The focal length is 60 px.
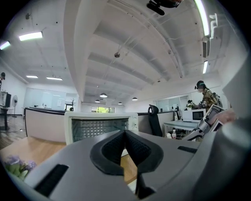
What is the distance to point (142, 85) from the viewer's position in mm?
5803

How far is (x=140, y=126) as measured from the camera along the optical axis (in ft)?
2.676

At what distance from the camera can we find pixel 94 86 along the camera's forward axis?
4701 mm

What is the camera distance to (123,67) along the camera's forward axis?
346.9cm

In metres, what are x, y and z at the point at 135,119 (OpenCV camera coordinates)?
(0.070, 0.126, 0.391)

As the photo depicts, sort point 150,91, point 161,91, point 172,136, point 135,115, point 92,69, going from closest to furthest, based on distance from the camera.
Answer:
point 135,115, point 172,136, point 92,69, point 161,91, point 150,91

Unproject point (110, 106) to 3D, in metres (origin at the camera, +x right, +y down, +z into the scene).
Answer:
(-1.513, 0.657, 6.042)

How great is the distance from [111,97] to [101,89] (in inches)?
56.64

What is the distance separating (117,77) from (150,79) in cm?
281.0

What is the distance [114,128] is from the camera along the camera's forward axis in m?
0.501

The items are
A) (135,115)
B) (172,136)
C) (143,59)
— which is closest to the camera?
(135,115)

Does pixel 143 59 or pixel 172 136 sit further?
pixel 143 59

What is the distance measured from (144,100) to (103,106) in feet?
13.493

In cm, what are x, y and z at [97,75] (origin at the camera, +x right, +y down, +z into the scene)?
(-194.0, -182.1, 386.0)

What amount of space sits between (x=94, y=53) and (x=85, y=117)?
339.4 centimetres

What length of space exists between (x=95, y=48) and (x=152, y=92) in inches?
213.81

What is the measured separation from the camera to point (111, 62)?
117.34 inches

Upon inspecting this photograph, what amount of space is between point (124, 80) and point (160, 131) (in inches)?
181.68

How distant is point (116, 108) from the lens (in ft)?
20.616

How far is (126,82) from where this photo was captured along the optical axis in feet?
16.746

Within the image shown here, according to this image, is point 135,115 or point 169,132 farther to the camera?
point 169,132

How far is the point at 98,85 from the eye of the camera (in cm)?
488.0

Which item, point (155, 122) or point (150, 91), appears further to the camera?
point (150, 91)
